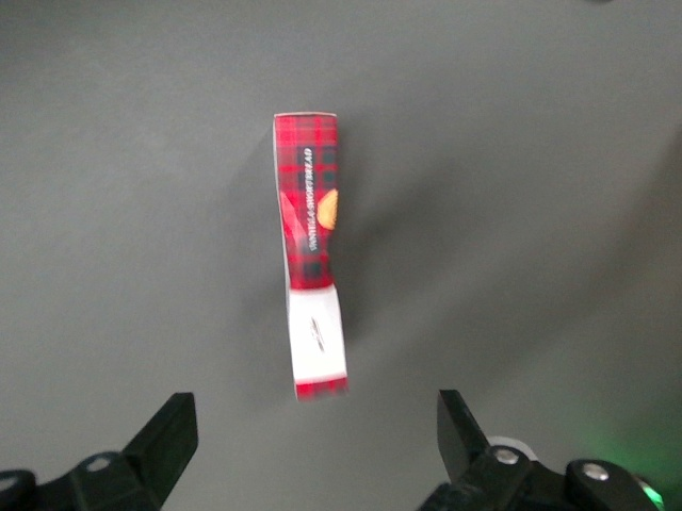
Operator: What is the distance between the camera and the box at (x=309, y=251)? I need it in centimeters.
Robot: 29.3 cm
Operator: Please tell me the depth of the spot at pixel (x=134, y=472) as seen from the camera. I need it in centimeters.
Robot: 10.8 cm
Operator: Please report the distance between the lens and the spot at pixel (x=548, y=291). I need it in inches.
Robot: 18.0 in
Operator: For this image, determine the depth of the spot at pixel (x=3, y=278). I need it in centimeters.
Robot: 35.0 cm
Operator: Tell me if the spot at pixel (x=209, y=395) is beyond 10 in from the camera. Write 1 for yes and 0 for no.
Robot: 1
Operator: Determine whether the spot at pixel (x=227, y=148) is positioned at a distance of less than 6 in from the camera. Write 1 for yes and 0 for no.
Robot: 0
